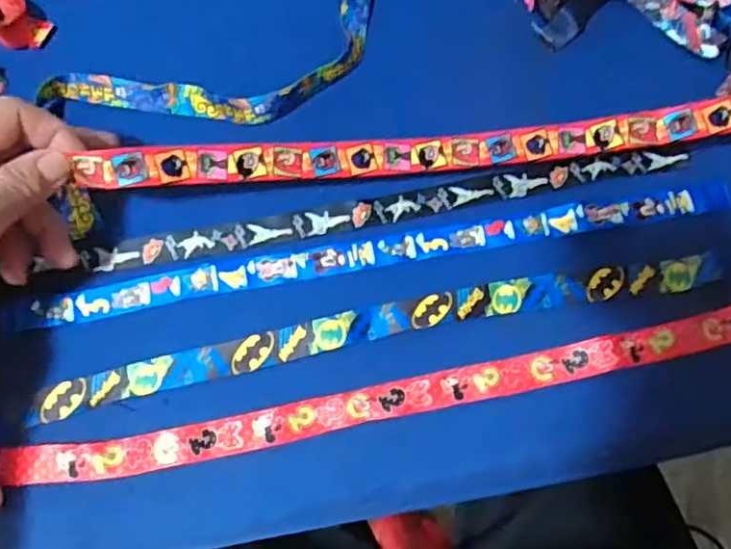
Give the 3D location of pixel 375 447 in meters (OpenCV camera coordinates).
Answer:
(0.006, 0.096, 0.352)

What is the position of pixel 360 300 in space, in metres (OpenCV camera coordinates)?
(-0.003, 0.015, 0.378)

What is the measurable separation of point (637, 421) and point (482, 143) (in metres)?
0.188

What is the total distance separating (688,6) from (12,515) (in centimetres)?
52.8

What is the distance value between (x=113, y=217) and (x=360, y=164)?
155 mm

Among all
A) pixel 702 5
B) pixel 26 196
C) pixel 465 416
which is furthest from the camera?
pixel 702 5

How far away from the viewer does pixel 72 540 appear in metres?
0.343

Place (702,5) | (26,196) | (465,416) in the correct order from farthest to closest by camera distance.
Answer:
(702,5)
(465,416)
(26,196)

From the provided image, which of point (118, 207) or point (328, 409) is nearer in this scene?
point (328, 409)

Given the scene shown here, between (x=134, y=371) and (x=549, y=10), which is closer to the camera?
(x=134, y=371)

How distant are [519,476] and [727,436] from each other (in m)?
0.126

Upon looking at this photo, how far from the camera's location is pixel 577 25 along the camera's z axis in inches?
17.31

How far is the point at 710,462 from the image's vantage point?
3.398 feet

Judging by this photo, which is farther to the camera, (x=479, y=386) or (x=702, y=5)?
(x=702, y=5)

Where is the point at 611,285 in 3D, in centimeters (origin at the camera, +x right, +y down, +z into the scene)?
(14.9, 0.7, 38.0)

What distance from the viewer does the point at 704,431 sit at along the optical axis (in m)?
0.365

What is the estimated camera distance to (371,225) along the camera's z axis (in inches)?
15.58

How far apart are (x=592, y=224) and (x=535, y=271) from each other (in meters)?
0.048

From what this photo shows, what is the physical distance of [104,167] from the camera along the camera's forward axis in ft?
1.118

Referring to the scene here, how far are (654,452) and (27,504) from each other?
0.350 metres

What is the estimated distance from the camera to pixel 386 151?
0.382 m

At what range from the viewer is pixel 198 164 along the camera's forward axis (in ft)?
1.168

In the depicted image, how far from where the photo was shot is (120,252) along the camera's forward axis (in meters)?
0.388
